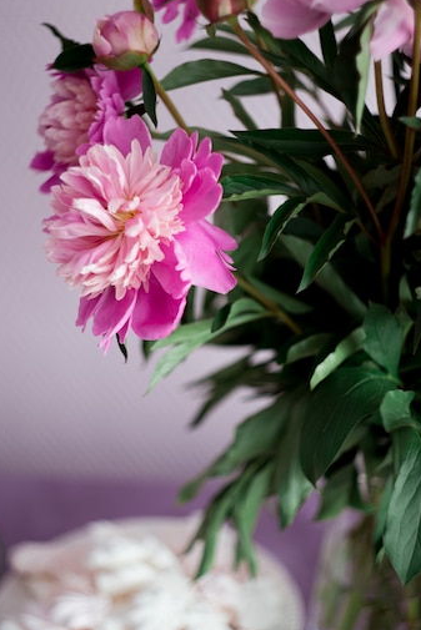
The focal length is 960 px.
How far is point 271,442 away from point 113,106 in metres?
0.25

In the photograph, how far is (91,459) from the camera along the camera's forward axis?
99 centimetres

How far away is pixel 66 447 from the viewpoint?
0.98m

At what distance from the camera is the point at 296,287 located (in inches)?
22.1

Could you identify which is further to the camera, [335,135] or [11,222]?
[11,222]

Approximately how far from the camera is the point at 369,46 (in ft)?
1.23

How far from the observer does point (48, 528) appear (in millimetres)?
840

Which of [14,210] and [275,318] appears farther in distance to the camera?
[14,210]

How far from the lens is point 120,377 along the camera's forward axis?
938 millimetres

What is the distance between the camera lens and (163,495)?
897 mm

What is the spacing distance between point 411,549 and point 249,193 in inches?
7.1

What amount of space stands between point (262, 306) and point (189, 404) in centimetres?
44

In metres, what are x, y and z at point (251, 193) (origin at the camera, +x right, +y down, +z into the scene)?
(0.02, -0.05, 0.43)

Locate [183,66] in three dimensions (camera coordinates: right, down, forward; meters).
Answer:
(-0.01, -0.13, 0.51)

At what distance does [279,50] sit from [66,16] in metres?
0.37

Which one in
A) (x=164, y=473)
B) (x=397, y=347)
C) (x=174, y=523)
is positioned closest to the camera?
(x=397, y=347)

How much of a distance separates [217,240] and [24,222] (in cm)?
50

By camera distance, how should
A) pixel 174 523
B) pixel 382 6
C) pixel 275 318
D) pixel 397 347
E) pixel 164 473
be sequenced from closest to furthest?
1. pixel 382 6
2. pixel 397 347
3. pixel 275 318
4. pixel 174 523
5. pixel 164 473

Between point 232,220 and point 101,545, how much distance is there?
284 mm

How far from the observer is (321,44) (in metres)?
0.46

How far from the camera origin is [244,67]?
50 cm

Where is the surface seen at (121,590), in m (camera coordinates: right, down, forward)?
(-0.06, 0.19, 0.67)

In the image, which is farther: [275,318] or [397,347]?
[275,318]
